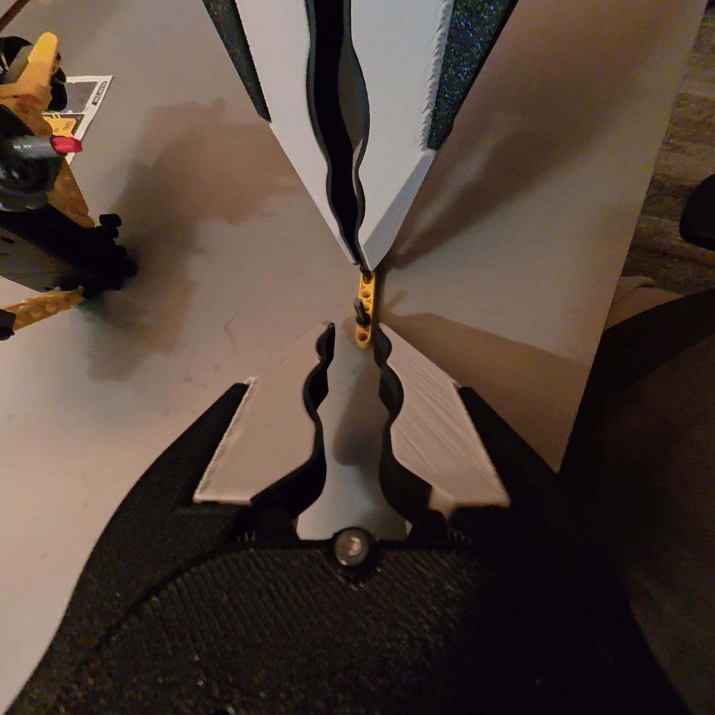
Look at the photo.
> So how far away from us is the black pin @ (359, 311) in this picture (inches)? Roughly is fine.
Roughly 6 in from the viewpoint.
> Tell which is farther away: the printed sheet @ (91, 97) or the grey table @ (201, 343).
I'd go with the printed sheet.
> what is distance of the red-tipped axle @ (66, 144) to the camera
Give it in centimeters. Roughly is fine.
Roughly 11 cm.
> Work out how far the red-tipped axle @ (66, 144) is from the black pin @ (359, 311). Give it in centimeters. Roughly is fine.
Roughly 13 cm.
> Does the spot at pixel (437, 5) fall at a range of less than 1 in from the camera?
no
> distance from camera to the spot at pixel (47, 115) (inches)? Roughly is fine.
Somewhere near 10 in.
